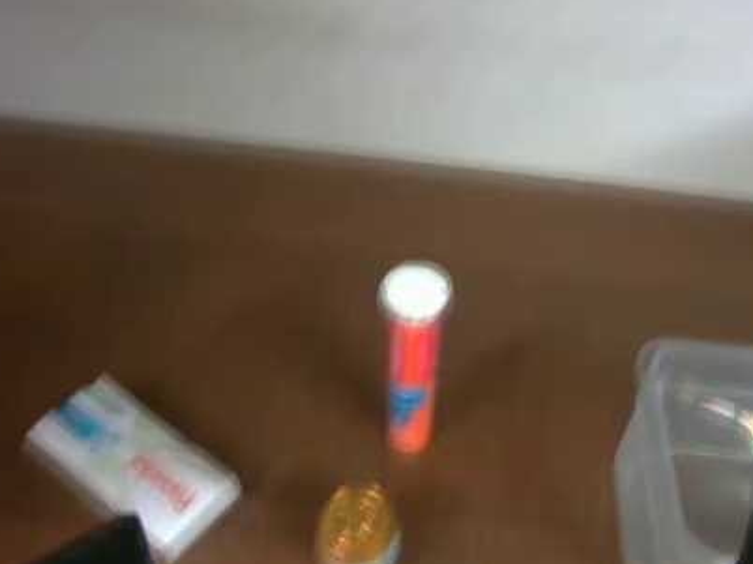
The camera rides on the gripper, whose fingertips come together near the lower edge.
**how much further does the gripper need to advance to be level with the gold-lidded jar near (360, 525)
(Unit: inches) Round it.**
6

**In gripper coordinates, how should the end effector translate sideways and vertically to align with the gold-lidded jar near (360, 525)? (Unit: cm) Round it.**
left by 5; down by 15

